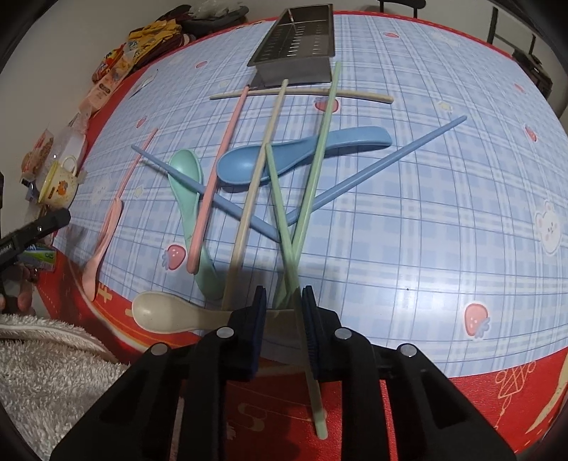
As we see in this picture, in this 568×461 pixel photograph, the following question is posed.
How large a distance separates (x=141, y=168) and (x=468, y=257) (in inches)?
14.51

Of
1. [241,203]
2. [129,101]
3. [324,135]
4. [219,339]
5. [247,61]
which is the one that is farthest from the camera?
[129,101]

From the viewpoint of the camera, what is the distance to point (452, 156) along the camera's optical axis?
14.1 cm

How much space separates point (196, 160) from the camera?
18.8cm

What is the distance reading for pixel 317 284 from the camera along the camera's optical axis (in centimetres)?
14.5

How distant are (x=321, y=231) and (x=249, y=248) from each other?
0.181 feet

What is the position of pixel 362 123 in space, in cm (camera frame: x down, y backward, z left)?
(-10.4, -17.3, -7.3)

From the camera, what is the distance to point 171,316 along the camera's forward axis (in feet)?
0.491

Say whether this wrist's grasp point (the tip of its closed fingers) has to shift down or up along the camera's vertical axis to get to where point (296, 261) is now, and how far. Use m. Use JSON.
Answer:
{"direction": "up", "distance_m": 0.020}

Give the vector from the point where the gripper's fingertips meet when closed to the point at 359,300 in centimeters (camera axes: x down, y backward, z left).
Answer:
(0.7, -0.5, -4.9)

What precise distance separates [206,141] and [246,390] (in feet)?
0.799

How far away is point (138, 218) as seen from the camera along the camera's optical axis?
213 mm

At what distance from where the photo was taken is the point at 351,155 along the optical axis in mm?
166

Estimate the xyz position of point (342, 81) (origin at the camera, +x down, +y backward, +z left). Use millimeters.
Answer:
(-177, -197, -68)

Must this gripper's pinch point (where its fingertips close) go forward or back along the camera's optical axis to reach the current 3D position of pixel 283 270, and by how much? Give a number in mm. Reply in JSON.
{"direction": "forward", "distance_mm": 24}

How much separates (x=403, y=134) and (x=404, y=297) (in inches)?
5.47

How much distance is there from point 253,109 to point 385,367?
0.251 meters

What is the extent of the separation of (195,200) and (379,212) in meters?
0.150

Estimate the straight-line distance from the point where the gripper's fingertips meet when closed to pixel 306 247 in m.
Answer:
0.041

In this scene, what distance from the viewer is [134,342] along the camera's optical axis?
168 mm

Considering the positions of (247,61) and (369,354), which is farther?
(247,61)

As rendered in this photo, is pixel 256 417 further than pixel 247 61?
No

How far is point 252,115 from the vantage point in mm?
210

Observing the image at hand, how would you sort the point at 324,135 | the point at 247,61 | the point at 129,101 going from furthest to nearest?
the point at 129,101 → the point at 247,61 → the point at 324,135

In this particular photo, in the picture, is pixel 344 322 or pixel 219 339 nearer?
pixel 219 339

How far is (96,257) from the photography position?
0.206 meters

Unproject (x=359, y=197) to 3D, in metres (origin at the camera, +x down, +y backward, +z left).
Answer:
(-0.029, -0.154, -0.057)
